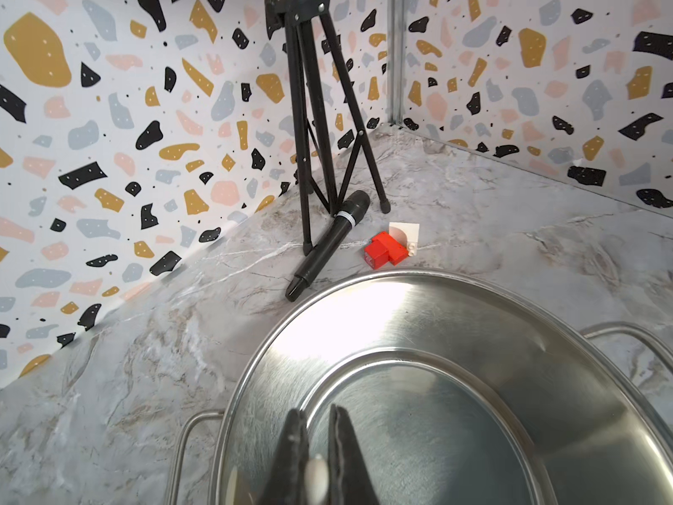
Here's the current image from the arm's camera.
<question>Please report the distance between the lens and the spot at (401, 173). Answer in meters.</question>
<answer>approximately 0.608 m</answer>
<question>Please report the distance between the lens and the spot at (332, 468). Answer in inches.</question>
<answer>approximately 2.6 in</answer>
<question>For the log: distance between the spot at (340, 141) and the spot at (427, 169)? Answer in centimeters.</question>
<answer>approximately 22.8 cm</answer>
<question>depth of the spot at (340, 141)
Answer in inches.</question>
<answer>approximately 27.8 in</answer>
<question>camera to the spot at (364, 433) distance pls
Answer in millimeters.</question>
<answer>approximately 322 mm</answer>
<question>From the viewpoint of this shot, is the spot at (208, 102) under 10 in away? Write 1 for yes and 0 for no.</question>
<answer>0</answer>
